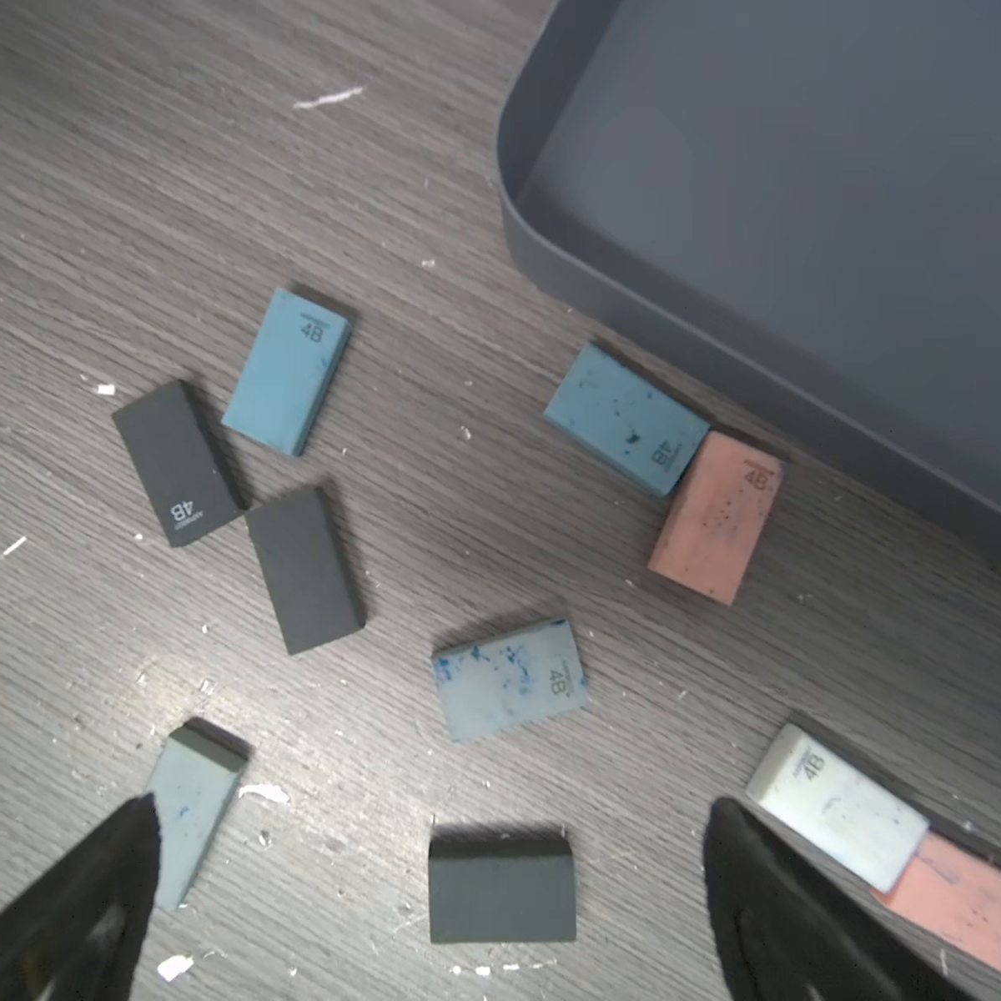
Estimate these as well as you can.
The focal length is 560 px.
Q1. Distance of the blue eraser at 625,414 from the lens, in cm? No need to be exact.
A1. 17 cm

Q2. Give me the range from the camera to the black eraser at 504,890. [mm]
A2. 169 mm

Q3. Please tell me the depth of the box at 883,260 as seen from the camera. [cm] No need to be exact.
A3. 17 cm

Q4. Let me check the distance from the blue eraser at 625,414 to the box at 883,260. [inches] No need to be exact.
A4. 4 in

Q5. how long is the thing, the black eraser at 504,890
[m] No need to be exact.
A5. 0.04 m

